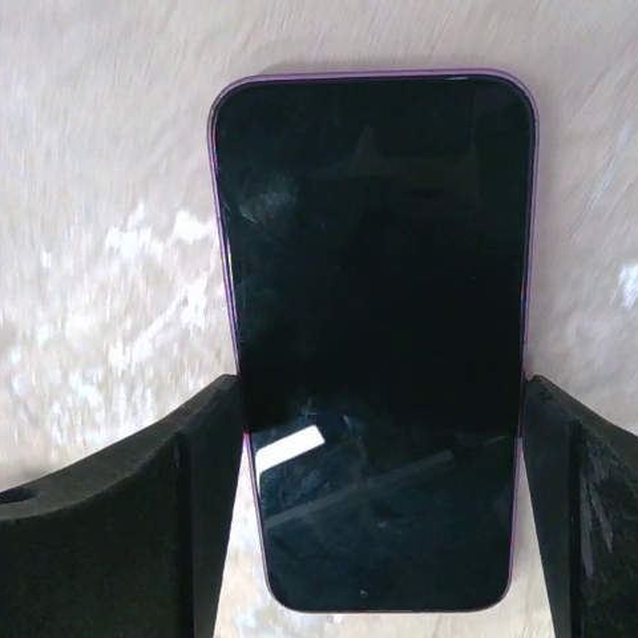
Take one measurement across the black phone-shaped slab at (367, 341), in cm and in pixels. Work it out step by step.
Physical size ≈ 6.9 cm
Edges: (235, 341), (523, 341)
Size in pixels = 523 - 235 = 288 px
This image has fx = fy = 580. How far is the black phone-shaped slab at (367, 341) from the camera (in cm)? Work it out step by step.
Depth = focal length × physical size / size in pixels = 580 × 6.9 / 288 = 13.9 cm
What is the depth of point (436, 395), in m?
0.143
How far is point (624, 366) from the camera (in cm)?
14.9
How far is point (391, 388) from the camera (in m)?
0.143
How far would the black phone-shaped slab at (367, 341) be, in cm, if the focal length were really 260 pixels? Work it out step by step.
Depth = focal length × physical size / size in pixels = 260 × 6.9 / 288 = 6.2 cm
